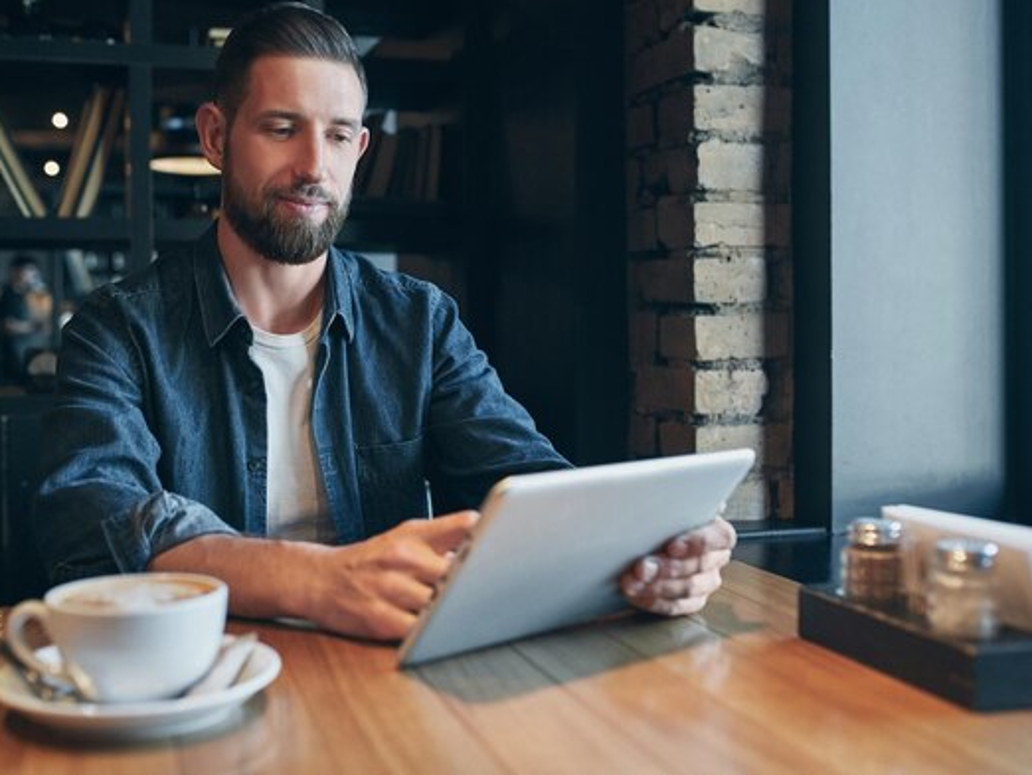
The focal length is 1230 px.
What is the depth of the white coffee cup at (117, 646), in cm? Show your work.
Edge pixels: (4, 638), (225, 625)
Real size: about 15.2 cm
Apparent size = sqrt((225 - 4)^2 + (638 - 625)^2) = 221 px
Depth = focal length * real size / apparent size = 1230 * 15.2 / 221 = 84.6 cm
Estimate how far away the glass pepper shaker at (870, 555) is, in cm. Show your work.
Edge pixels: (870, 517), (870, 604)
Real size: about 7.4 cm
Apparent size = 604 - 517 = 87 px
Depth = focal length * real size / apparent size = 1230 * 7.4 / 87 = 104.6 cm
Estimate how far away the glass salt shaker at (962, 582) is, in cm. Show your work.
Edge pixels: (961, 538), (961, 639)
Real size: about 7.6 cm
Apparent size = 639 - 538 = 101 px
Depth = focal length * real size / apparent size = 1230 * 7.6 / 101 = 92.6 cm
